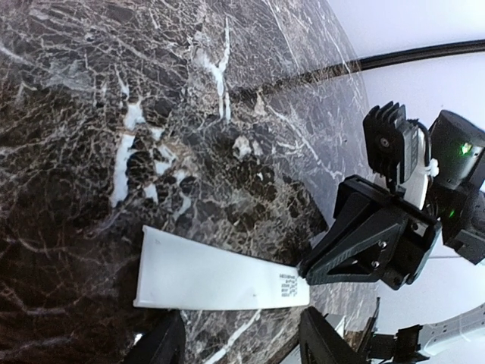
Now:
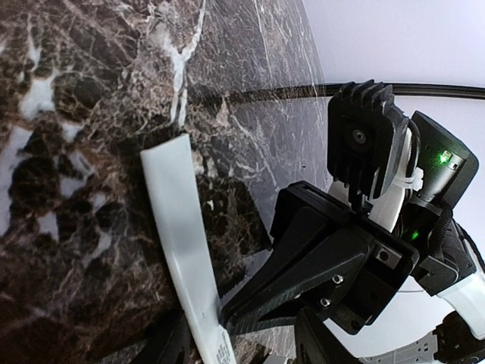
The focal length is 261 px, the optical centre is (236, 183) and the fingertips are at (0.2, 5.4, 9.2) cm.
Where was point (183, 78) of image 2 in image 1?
[224, 85]
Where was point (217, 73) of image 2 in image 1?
[249, 75]
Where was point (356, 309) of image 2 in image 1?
[397, 268]
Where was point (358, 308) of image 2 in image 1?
[398, 267]
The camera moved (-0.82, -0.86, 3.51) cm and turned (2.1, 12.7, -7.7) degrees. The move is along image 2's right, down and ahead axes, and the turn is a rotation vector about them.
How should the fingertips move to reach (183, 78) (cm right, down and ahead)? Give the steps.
Same point in image 1: (224, 85)
Lens distortion: too large to triangulate
Estimated depth ≈ 9.6 cm
Right of the camera ≈ -2.1 cm
Down from the camera ≈ -4.1 cm
From the fingertips = (right, down, depth) - fingertips = (-2.1, -4.1, 9.6) - (0.2, 5.4, 9.2) = (-2.3, -9.5, 0.4) cm
Between the fingers? no
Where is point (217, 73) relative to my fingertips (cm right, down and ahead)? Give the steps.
Same point in image 1: (249, 75)
Lens distortion: too large to triangulate
Estimated depth ≈ 12.0 cm
Right of the camera ≈ -0.9 cm
Down from the camera ≈ -5.3 cm
From the fingertips = (right, down, depth) - fingertips = (-0.9, -5.3, 12.0) - (0.2, 5.4, 9.2) = (-1.1, -10.7, 2.8) cm
Between the fingers? no
